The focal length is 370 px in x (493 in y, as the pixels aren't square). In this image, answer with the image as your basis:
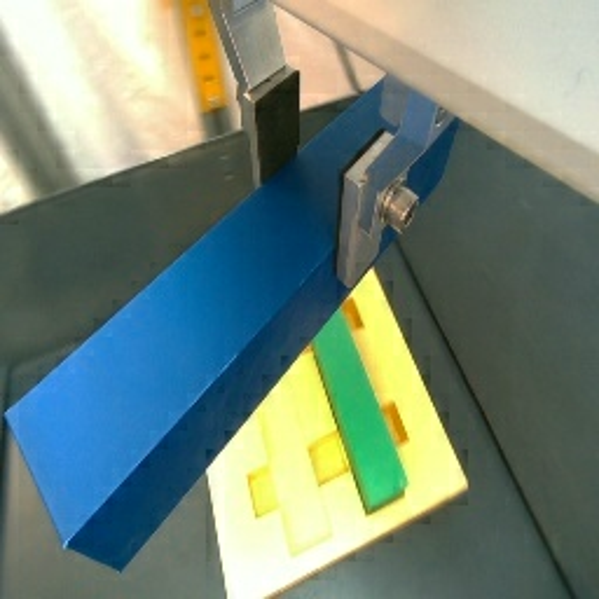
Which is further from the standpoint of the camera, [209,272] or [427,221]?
[427,221]

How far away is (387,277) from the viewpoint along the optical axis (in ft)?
1.645

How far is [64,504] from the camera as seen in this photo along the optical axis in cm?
9.8

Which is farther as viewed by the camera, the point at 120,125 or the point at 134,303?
the point at 120,125

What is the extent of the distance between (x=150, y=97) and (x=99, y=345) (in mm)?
453

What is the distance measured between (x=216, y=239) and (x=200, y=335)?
1.30 inches

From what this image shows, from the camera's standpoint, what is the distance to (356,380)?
14.07 inches

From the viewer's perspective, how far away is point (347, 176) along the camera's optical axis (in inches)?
4.70

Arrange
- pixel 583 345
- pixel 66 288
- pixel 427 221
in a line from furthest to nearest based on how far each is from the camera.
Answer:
1. pixel 427 221
2. pixel 66 288
3. pixel 583 345

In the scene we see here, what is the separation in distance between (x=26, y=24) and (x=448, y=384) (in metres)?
0.629

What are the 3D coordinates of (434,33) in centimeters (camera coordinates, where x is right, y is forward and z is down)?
(2.4, 6.3, -3.4)

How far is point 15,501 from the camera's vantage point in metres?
0.399

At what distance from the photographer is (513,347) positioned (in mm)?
393

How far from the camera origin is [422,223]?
0.489m

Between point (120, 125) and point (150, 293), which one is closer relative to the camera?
point (150, 293)

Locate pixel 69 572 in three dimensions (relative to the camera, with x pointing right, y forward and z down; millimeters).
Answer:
(-228, 369, 209)

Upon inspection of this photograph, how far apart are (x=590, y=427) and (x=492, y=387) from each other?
0.291 ft

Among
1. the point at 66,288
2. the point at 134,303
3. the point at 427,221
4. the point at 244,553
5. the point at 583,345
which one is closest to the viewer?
the point at 134,303

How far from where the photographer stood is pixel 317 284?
14.2 centimetres

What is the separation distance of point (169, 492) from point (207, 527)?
0.969 ft

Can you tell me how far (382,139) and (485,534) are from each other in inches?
14.54

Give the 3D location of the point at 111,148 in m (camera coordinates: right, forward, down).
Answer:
(-0.256, 0.511, -0.159)

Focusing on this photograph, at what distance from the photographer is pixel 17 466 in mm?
414
